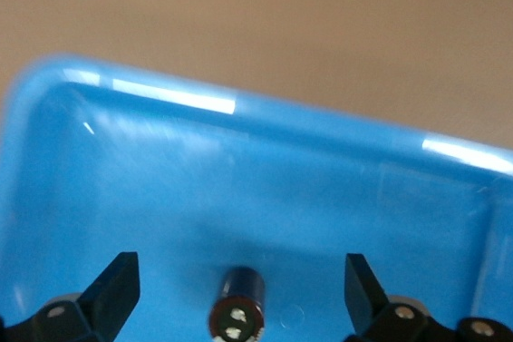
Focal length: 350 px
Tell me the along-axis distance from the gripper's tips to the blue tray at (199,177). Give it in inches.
2.3 inches.
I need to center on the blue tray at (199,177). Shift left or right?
Left.
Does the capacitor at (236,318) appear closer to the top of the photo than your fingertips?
No.
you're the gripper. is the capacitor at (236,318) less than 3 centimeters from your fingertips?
Yes.
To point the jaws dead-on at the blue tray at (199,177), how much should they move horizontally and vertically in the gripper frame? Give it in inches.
1.2 inches left; 1.4 inches up.
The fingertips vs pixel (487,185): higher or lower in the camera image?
Lower.
